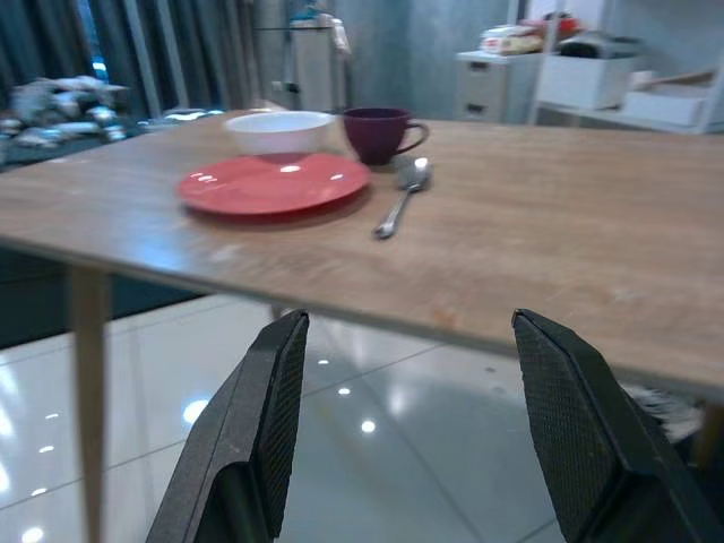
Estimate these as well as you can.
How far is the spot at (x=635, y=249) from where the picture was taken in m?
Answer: 0.380 m
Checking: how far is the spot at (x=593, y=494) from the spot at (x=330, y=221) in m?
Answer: 0.390 m
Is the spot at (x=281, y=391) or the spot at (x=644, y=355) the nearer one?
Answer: the spot at (x=281, y=391)
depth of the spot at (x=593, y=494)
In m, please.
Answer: 0.070 m
